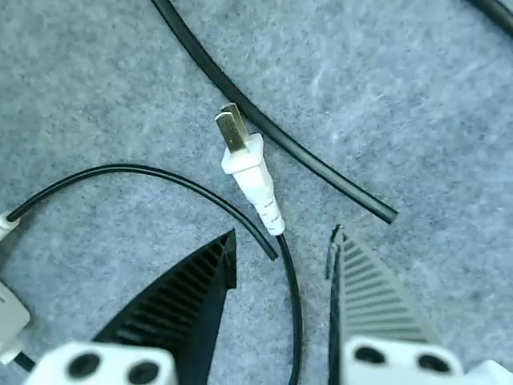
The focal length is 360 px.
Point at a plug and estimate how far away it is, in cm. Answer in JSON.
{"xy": [243, 162], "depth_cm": 12.4}
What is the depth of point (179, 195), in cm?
15.2
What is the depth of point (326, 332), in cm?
17.3
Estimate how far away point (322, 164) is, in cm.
14.0
